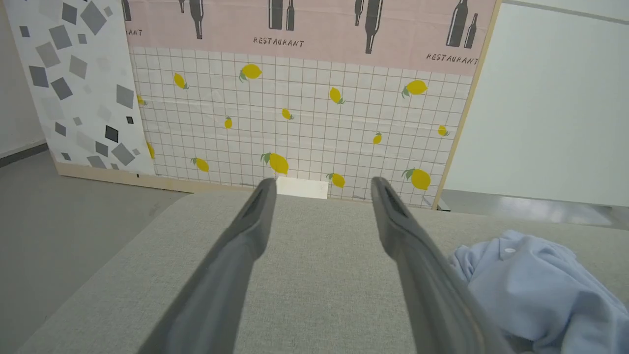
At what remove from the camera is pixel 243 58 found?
33.65 inches

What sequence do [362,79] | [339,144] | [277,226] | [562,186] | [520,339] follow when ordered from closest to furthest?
[520,339], [277,226], [362,79], [339,144], [562,186]

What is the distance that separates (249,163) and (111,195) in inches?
27.27

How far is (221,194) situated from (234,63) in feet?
1.872

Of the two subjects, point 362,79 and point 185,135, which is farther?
point 185,135

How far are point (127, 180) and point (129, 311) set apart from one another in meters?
1.135

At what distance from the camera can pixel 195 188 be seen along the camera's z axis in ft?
3.688

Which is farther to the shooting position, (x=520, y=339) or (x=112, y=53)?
(x=112, y=53)

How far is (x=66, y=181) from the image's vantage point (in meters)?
1.171

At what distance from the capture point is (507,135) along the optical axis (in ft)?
3.494

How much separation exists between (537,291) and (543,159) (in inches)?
49.18

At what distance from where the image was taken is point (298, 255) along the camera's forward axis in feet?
1.130

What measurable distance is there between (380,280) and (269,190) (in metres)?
0.276

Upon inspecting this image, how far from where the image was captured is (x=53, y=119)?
3.393ft

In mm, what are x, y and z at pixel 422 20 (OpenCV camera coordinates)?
(348, -475, 765)

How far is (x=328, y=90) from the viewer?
0.878m

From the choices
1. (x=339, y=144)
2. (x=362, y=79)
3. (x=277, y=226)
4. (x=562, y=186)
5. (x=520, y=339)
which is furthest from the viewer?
(x=562, y=186)

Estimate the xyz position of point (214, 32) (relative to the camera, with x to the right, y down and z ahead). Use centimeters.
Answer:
(-34.7, -47.1, 82.4)

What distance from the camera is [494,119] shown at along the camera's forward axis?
1.039 meters

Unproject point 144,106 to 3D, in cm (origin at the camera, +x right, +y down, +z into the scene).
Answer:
(-69.9, -24.9, 96.8)

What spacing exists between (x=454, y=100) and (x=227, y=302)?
0.992 meters

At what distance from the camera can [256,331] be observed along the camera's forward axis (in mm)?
246

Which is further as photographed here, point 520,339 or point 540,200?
point 540,200
